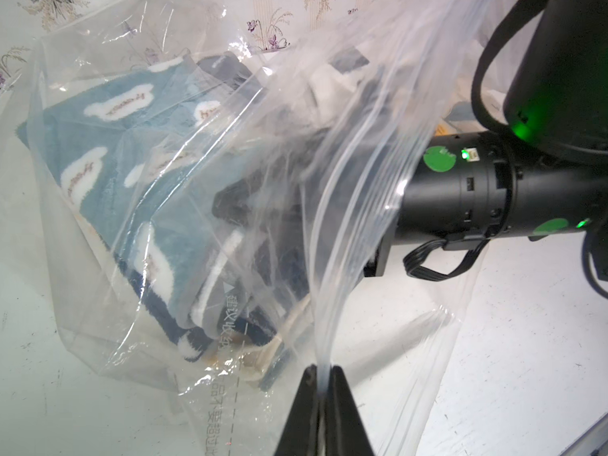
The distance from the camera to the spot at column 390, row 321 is 12 inches.
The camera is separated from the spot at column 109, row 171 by 9 inches.
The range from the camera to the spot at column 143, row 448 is 10 inches.
